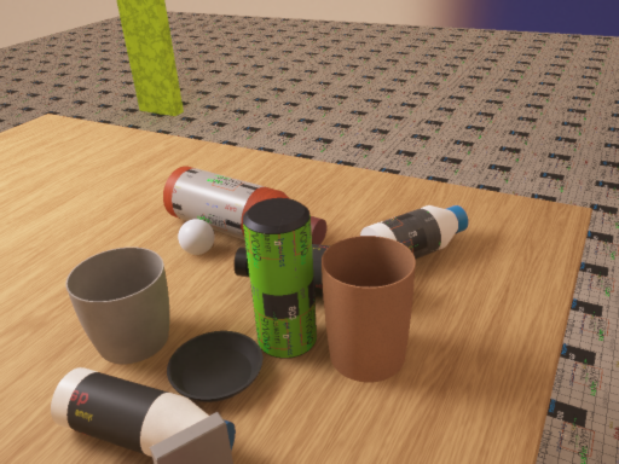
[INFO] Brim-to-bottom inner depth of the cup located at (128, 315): 2.8 in
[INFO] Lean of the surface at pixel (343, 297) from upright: 1 deg
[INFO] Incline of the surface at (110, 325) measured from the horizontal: 86 deg
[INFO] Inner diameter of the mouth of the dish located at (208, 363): 2.9 in
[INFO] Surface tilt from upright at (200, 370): 90 deg
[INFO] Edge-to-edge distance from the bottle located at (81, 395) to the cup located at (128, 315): 1.2 in
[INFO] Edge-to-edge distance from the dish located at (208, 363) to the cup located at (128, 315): 0.9 in
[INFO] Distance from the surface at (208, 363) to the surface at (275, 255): 5.0 in
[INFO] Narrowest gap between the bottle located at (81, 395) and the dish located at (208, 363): 0.5 in
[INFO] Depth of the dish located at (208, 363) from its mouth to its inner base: 0.5 in
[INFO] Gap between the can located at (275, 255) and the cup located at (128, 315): 3.0 in
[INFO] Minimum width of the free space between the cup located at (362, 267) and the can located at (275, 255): 0.4 in
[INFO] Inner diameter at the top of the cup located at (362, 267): 2.8 in
